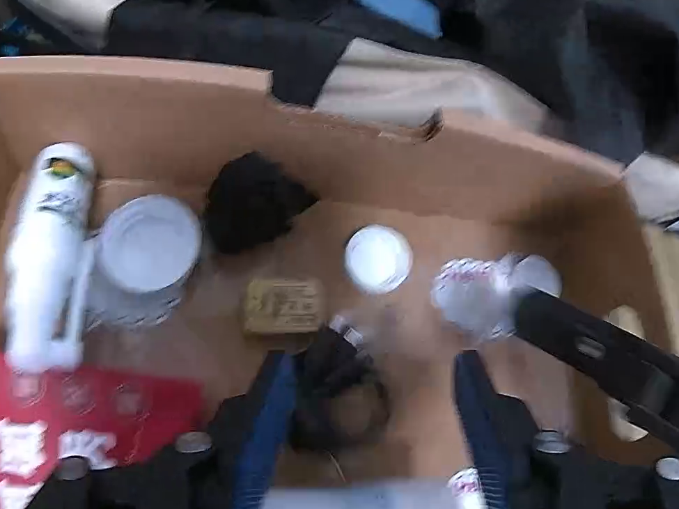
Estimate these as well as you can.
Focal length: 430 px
Q: Suppose a lens blur is added that grows stronger with distance from the camera. Which of the white bottle at (50, 254) or the white cap at (377, 259) would be less blurred?
A: The white bottle
Q: Which side of the frame should the arm head for if it wants to touch the red carton at (47, 449): right or left?
A: Left
Q: Would the white bottle at (50, 254) be left of centre in a horizontally flipped copy of this image?
A: No
Q: In a camera frame with z pointing forward, is the z-offset from the white bottle at (50, 254) to the red label at (478, 296) negative or positive?
A: Positive
Q: Suppose the red label at (478, 296) gets flicked horizontally so it leaves the picture as soon as possible. Does it go left or right?
A: Right
